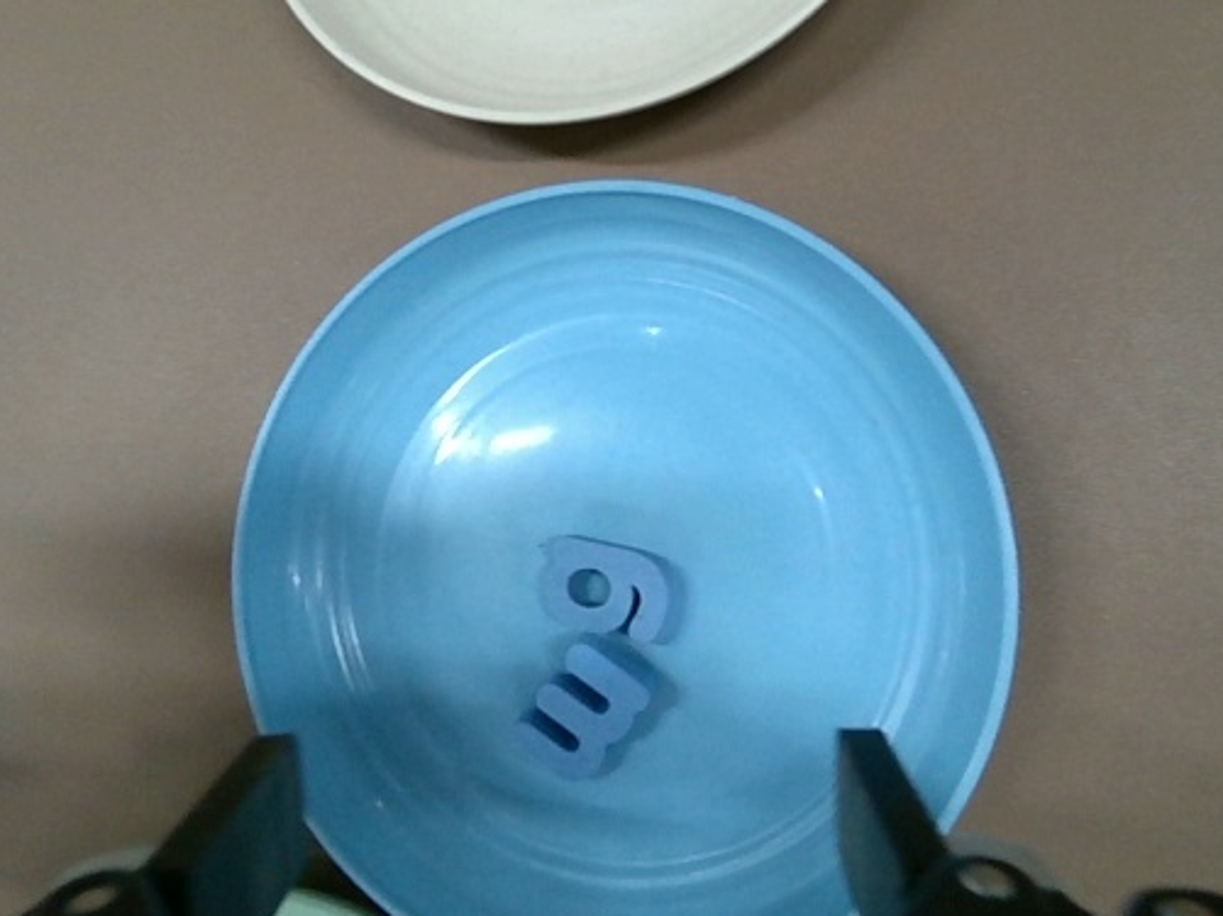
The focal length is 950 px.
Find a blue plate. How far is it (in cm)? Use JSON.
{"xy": [640, 365], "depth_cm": 25.7}
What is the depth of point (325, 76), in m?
0.29
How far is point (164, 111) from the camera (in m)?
0.31
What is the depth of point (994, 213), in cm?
24.4
